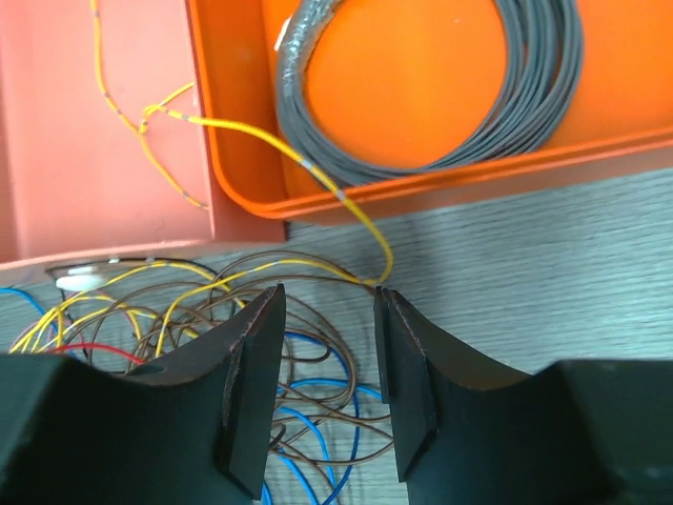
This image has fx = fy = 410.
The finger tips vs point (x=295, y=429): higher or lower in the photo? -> higher
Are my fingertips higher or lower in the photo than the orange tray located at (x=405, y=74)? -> lower
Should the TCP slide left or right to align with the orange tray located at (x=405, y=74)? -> right
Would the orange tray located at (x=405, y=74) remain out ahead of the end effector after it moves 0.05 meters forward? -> yes
